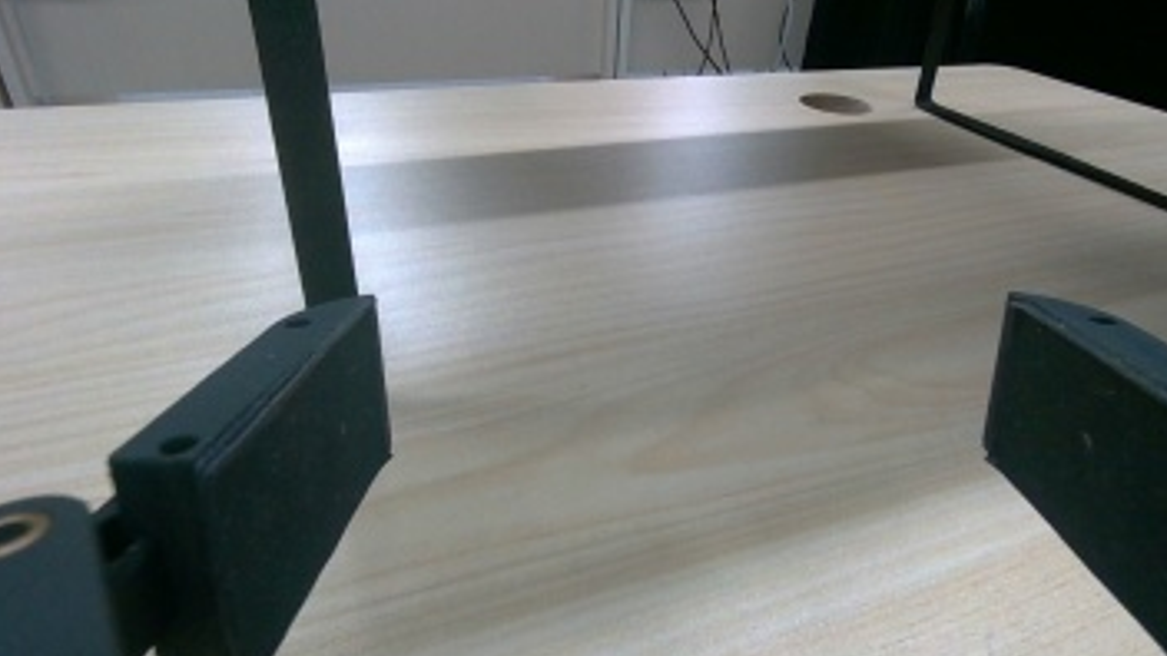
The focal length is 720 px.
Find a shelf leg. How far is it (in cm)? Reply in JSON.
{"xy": [293, 91], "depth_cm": 12.7}
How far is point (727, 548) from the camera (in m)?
0.14
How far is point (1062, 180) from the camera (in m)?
0.33
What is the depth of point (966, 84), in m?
0.49
